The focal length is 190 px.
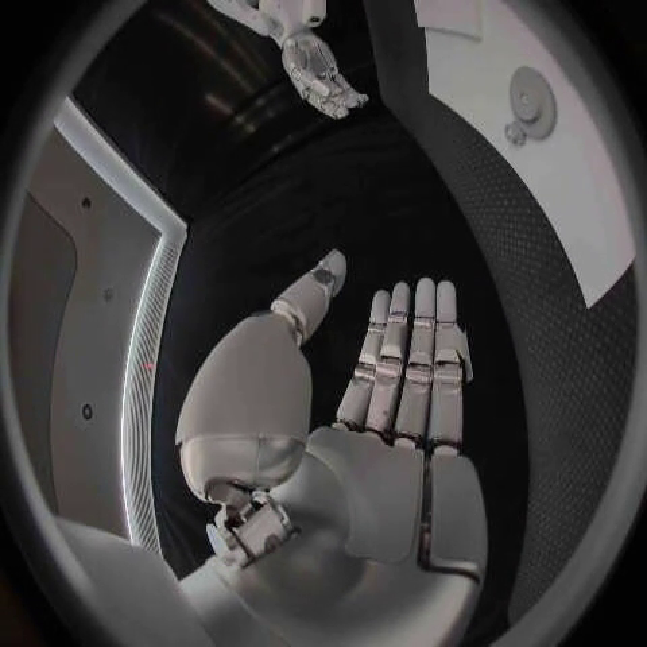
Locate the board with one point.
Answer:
(538, 189)

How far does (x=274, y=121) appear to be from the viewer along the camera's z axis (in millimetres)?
837
